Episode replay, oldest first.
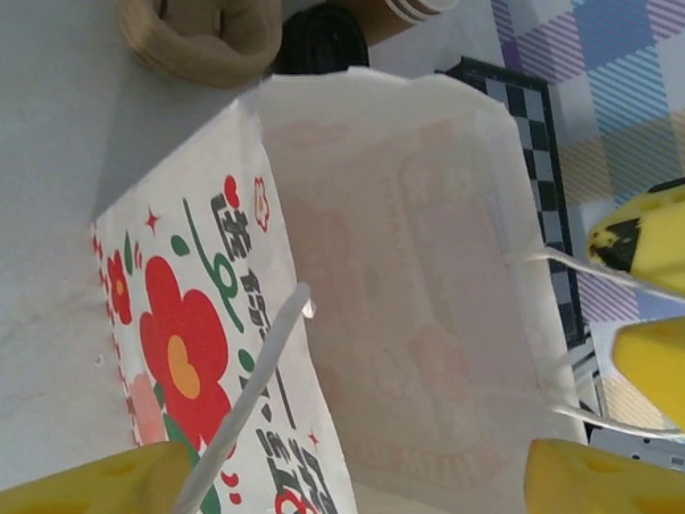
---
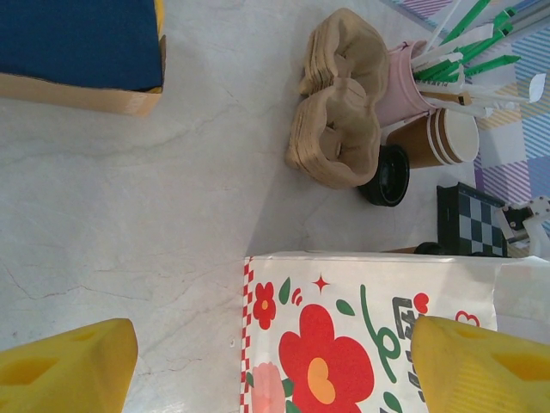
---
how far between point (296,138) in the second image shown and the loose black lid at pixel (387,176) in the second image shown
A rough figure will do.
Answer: roughly 196mm
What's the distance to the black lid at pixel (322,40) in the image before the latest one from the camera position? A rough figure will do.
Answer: Roughly 480mm.
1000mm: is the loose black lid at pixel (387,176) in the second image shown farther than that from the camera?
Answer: nope
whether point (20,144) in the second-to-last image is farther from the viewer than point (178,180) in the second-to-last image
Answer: yep
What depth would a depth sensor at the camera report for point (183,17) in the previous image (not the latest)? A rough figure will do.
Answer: Approximately 382mm.
